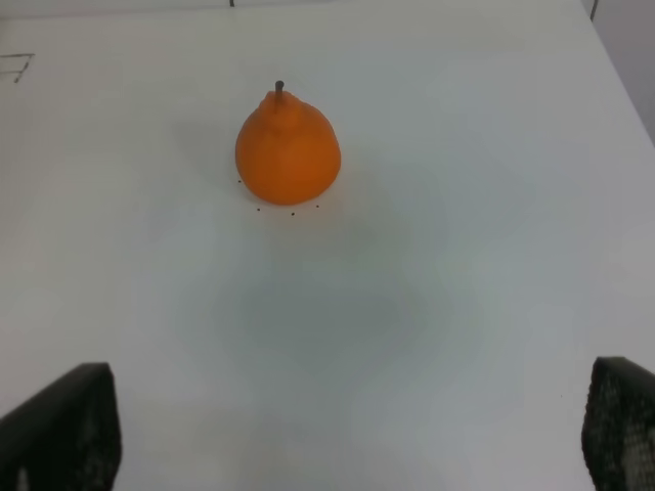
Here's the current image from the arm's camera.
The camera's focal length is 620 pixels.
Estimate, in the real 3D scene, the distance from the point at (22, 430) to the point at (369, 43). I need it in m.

0.612

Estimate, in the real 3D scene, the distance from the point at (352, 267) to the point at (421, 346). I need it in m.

0.081

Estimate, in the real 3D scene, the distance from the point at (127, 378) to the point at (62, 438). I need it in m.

0.313

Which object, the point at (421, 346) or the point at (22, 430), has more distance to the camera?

point at (421, 346)

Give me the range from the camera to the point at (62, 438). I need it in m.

0.106

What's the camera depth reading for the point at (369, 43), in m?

0.652

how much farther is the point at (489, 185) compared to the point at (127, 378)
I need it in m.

0.109

